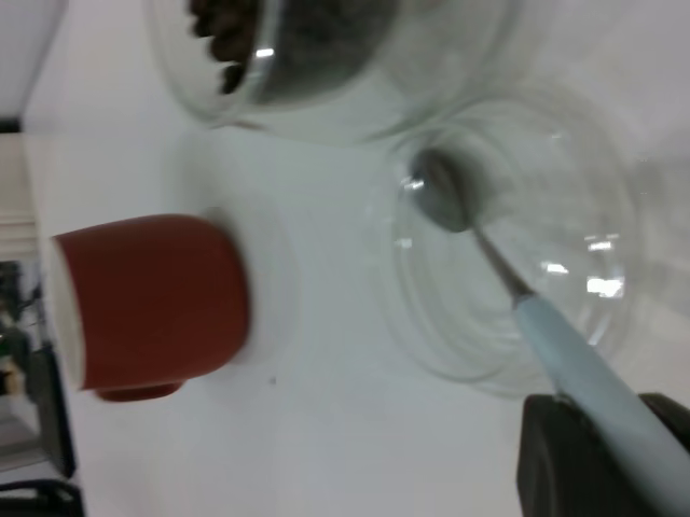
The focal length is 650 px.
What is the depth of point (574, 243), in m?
0.176
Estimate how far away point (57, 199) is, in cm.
76.8
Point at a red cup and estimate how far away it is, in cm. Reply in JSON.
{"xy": [152, 302], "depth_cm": 32.3}
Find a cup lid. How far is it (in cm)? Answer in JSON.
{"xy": [507, 247], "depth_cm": 19.5}
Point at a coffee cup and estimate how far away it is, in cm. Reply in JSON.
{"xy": [301, 55], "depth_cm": 15.7}
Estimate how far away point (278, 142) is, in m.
0.304
